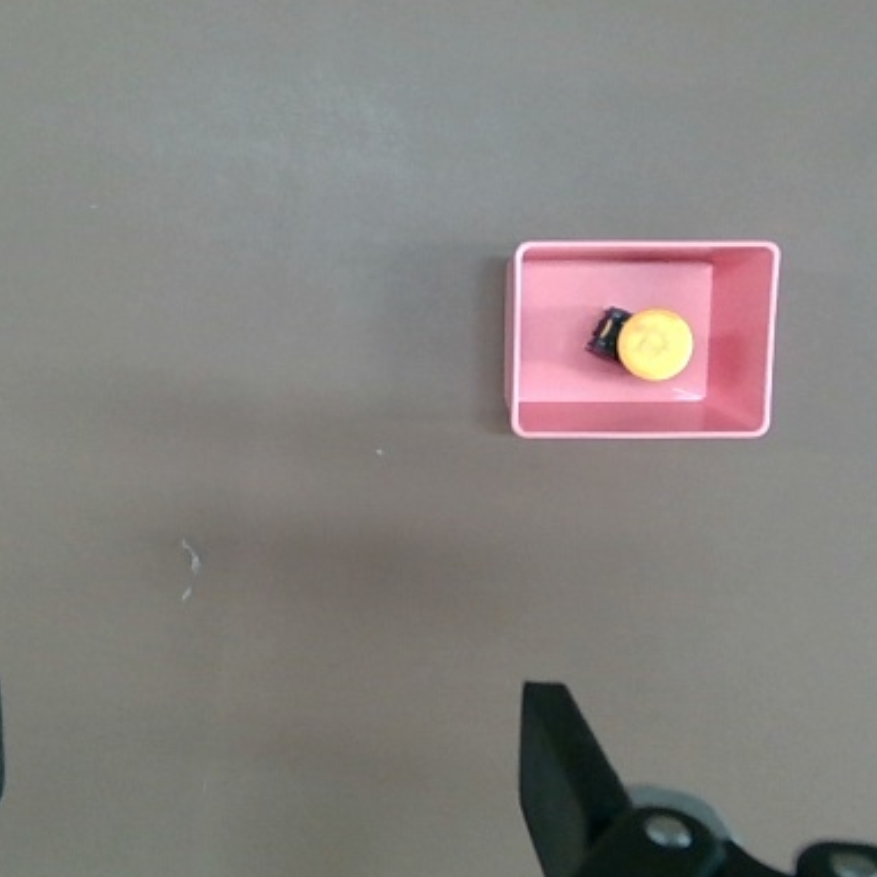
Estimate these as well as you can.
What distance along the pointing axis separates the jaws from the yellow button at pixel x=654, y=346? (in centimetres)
31.7
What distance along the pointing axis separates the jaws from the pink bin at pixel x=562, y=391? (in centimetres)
39.9
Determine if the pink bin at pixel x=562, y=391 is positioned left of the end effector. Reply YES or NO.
NO
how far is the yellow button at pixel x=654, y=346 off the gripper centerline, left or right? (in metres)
right by 0.190
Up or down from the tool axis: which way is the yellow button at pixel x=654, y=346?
up
